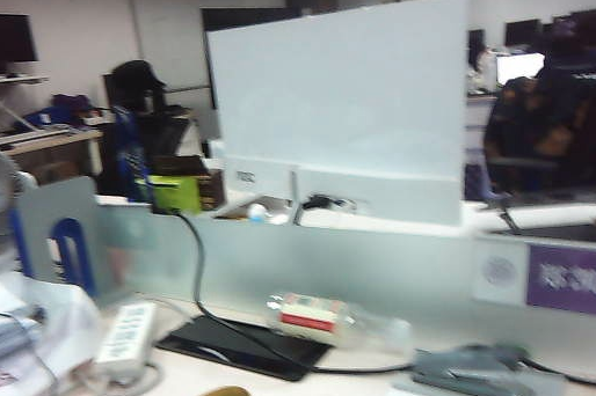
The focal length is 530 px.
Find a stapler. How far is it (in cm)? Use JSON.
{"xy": [478, 371], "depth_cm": 61.0}
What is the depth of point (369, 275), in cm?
74.1
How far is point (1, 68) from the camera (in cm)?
393.1
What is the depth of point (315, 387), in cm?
67.1
